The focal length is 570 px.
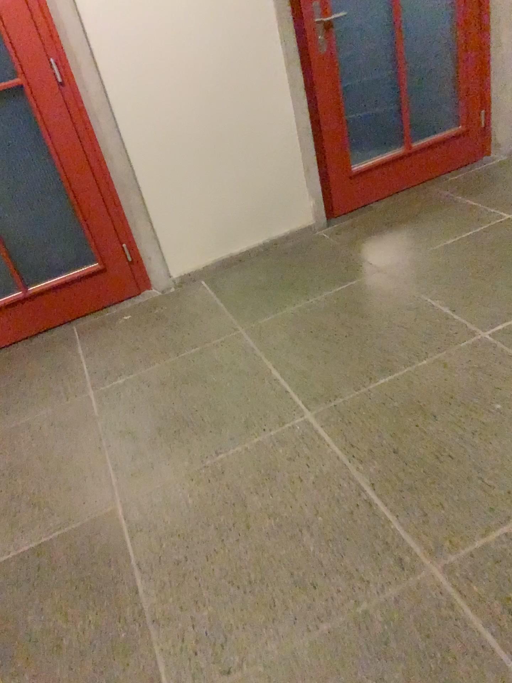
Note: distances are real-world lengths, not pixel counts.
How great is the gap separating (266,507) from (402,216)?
6.49 ft

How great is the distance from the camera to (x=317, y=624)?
1.35 meters

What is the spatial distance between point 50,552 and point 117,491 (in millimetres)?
263

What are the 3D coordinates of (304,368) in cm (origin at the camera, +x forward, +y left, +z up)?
(218, -19, -13)

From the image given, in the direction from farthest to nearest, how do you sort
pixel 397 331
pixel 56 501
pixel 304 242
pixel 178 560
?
1. pixel 304 242
2. pixel 397 331
3. pixel 56 501
4. pixel 178 560

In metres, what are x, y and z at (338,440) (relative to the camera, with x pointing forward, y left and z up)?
(1.83, -0.27, -0.34)

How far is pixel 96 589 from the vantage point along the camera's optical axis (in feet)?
5.13

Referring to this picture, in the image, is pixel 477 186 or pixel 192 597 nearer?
pixel 192 597

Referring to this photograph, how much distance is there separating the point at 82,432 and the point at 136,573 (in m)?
0.73

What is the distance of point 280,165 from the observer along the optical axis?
2.97 m

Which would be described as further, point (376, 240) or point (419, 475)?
point (376, 240)

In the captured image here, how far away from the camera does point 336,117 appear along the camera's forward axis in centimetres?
301

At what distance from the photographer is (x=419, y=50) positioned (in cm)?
304

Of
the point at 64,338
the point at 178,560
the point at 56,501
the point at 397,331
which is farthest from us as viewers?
the point at 64,338

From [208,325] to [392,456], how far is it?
1168mm

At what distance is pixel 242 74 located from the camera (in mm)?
2688

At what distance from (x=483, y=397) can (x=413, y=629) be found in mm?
802

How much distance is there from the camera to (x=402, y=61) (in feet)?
9.90

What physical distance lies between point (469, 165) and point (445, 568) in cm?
275

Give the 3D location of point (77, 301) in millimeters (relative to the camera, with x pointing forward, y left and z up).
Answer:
(2912, 911, 168)

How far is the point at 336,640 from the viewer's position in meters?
1.31

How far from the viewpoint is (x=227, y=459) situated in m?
1.87

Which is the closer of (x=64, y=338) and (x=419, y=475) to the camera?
(x=419, y=475)
